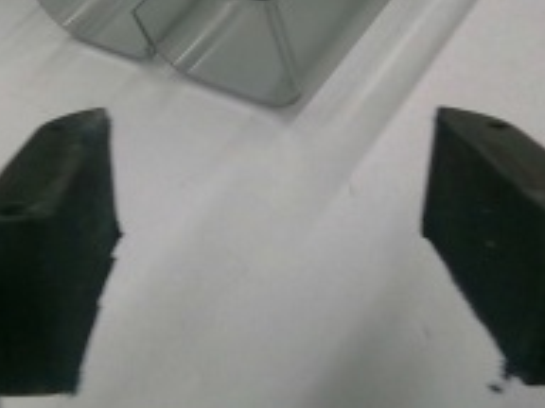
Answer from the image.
| depth at pixel (353, 100) (inches) | 7.1 |
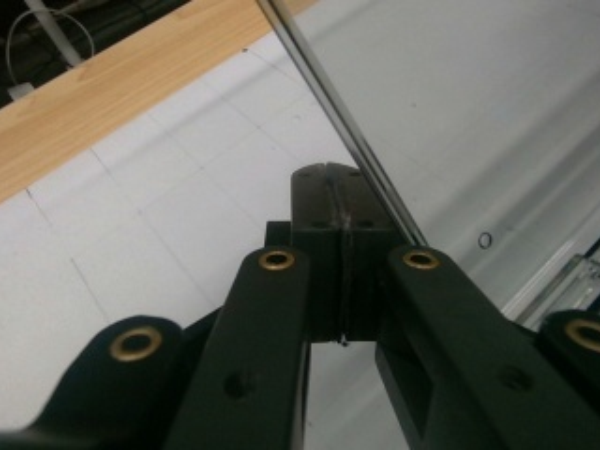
| depth at pixel (563, 64) (inches) | 6.8 |
